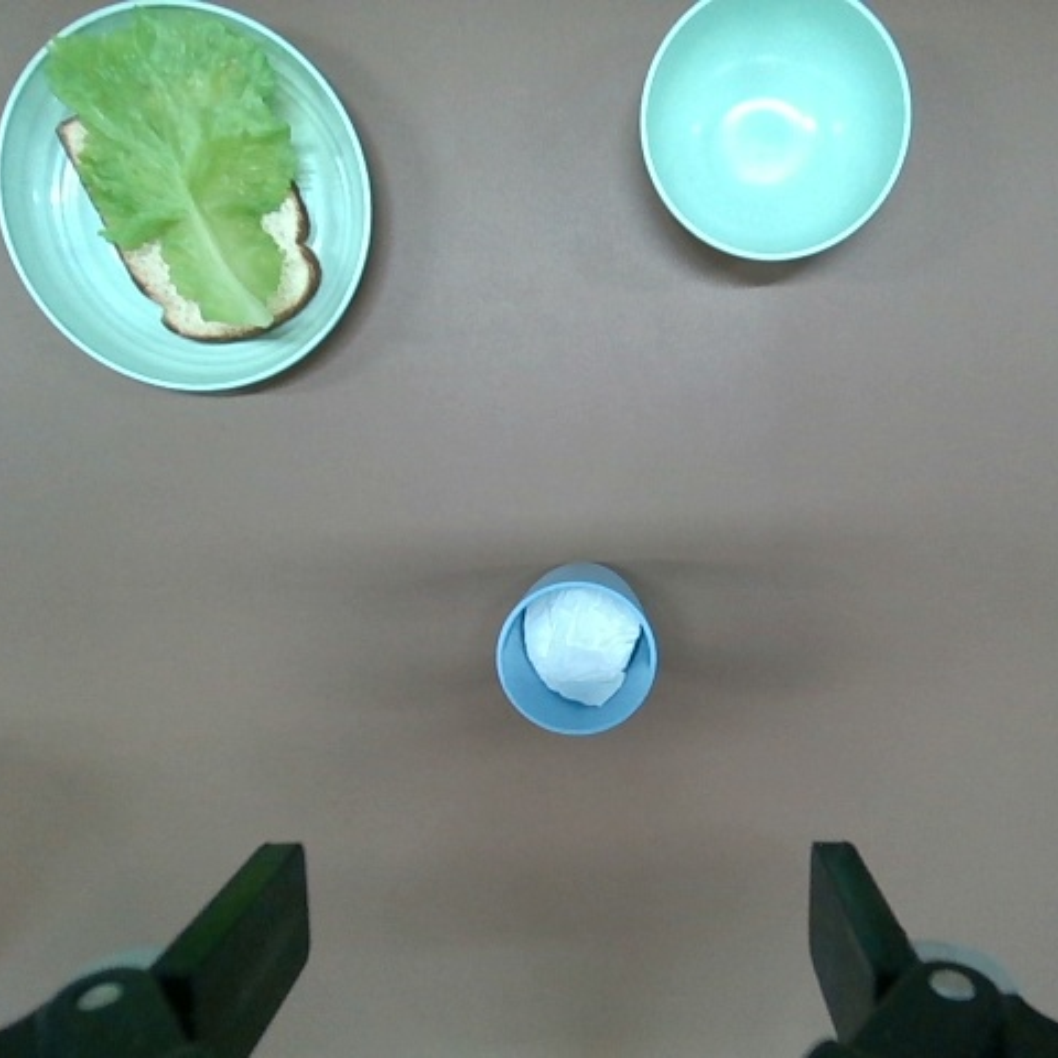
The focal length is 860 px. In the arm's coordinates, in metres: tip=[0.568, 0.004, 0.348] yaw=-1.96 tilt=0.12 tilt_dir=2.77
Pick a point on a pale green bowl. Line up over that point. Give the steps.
Pale green bowl: at (776, 100)
Spot straight below the gripper: (596, 520)
Gap right in the image ≈ 0.105 m
Gap up in the image ≈ 0.230 m
Image right, in the arm's axes = (cos(yaw), sin(yaw)) = (cos(-1.96), sin(-1.96)) = (-0.379, -0.925)
Image up, in the arm's axes = (-sin(yaw), cos(yaw)) = (0.925, -0.379)
Move = gap right * image right + gap up * image up = 0.105 * (-0.379, -0.925) + 0.230 * (0.925, -0.379) = (0.173, -0.184) m
Target = tip + move = (0.568, 0.004) + (0.173, -0.184) = (0.741, -0.180) m
Distance to move = sqrt(0.173^2 + (-0.184)^2) = 0.253 m
Lined up before the move (within 0.02 m)? 0.253 >= 0.02, so no
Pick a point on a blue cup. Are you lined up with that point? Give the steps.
Blue cup: at (543, 706)
Spot straight below the gripper: (596, 520)
Gap right in the image ≈ -0.028 m
Gap up in the image ≈ -0.082 m
Image right, in the arm's axes = (cos(yaw), sin(yaw)) = (cos(-1.96), sin(-1.96)) = (-0.379, -0.925)
Image up, in the arm's axes = (-sin(yaw), cos(yaw)) = (0.925, -0.379)
Move = gap right * image right + gap up * image up = -0.028 * (-0.379, -0.925) + (-0.082) * (0.925, -0.379) = (-0.065, 0.057) m
Target = tip + move = (0.568, 0.004) + (-0.065, 0.057) = (0.503, 0.061) m
Distance to move = sqrt((-0.065)^2 + 0.057^2) = 0.086 m
Lined up (within 0.02 m)? 0.086 >= 0.02, so no
